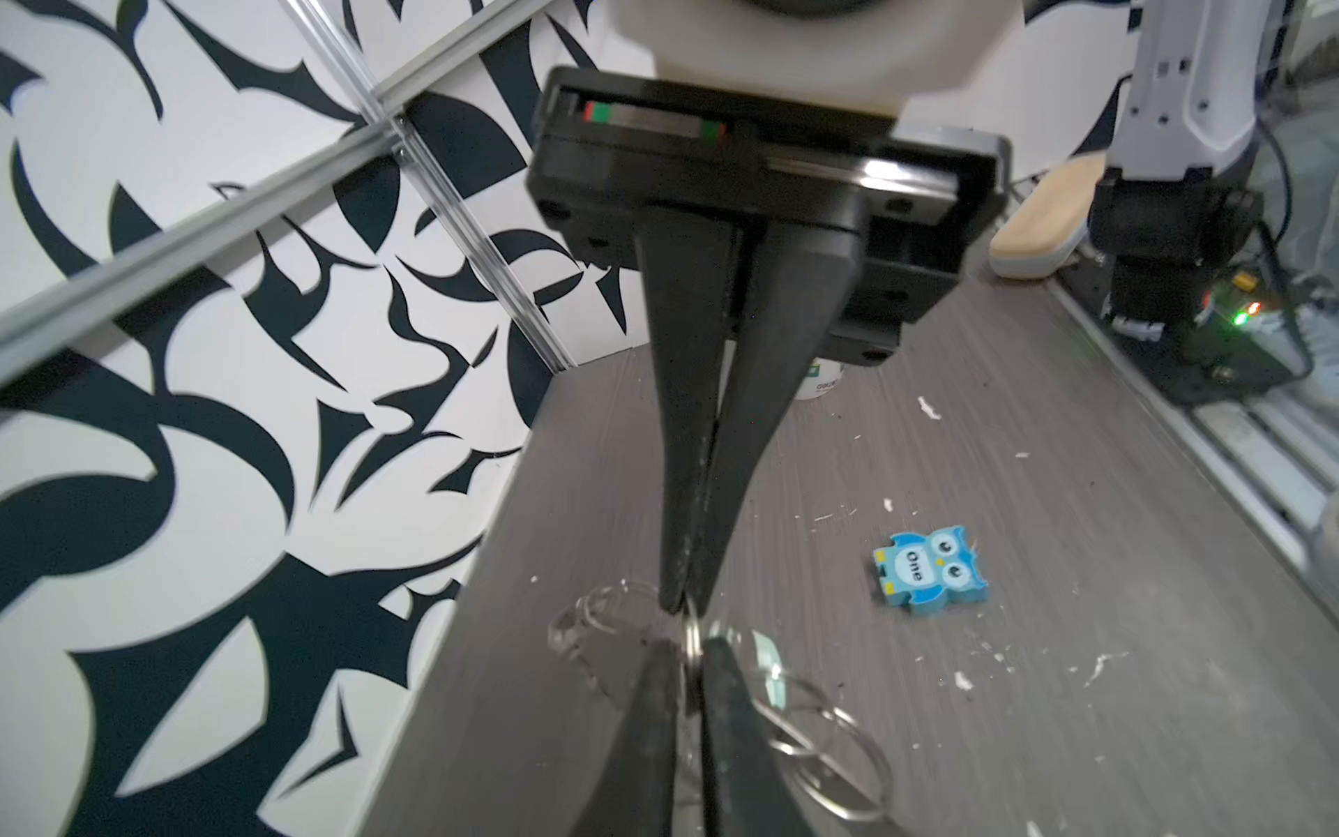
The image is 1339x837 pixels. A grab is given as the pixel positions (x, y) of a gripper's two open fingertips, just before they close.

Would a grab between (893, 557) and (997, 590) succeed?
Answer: No

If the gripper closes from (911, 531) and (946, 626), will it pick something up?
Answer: Yes

